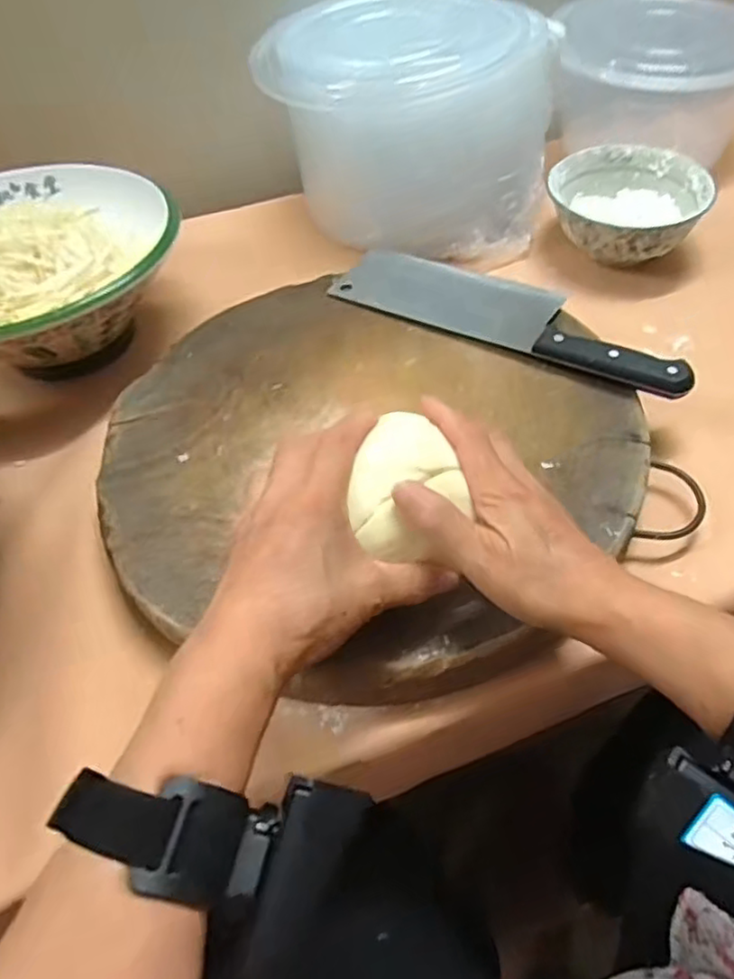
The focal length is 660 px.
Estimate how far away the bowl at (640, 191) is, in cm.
61.4
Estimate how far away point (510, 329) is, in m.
0.493
